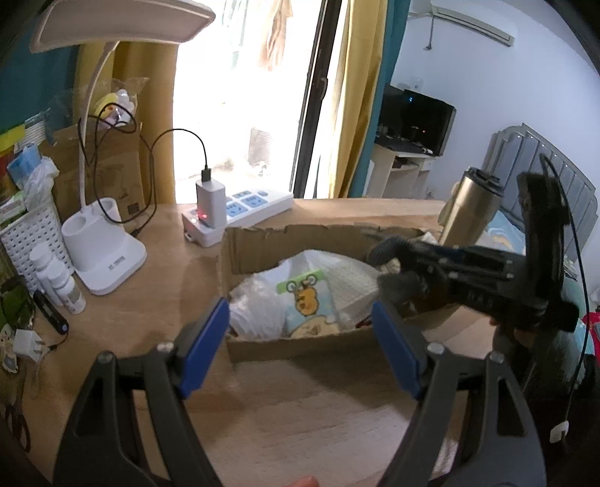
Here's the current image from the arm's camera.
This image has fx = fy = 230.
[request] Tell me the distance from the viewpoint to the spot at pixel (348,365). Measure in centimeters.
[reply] roughly 20 cm
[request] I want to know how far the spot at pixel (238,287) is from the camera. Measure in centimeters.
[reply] roughly 19 cm
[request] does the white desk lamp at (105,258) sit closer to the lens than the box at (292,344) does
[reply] no
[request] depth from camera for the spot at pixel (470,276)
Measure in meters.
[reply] roughly 0.13 m
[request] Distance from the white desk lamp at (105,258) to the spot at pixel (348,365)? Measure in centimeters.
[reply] roughly 32 cm
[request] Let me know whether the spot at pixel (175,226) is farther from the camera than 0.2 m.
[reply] yes
